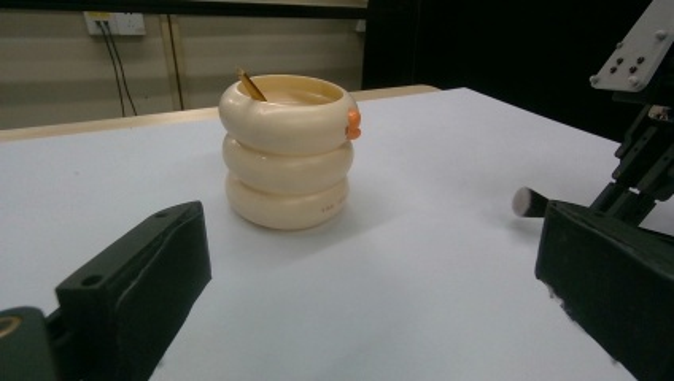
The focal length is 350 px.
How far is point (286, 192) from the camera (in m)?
0.25
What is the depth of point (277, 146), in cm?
22.7
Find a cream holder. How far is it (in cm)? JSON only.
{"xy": [291, 132], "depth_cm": 22.1}
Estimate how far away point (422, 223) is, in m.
0.30
